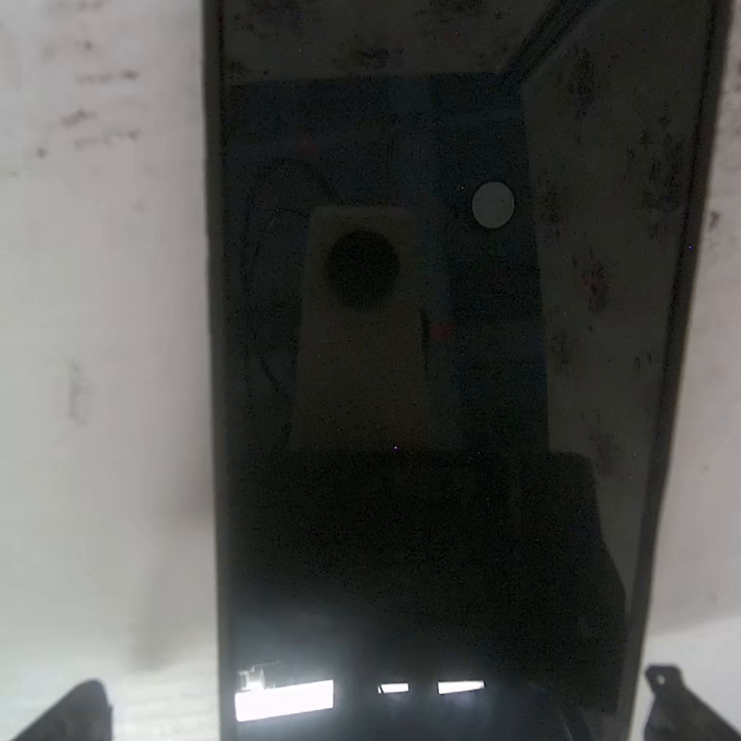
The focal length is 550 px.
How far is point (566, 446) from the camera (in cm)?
9.7
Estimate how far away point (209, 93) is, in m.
0.087
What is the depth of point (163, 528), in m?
0.101
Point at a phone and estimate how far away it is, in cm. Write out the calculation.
Location: (454, 511)
Opposite edges: (212, 358), (679, 358)
Size in pixels = 679 - 212 = 467 px
Physical size ~ 7.9 cm
Depth = focal length * physical size / size in pixels = 550 * 7.9 / 467 = 9.3 cm
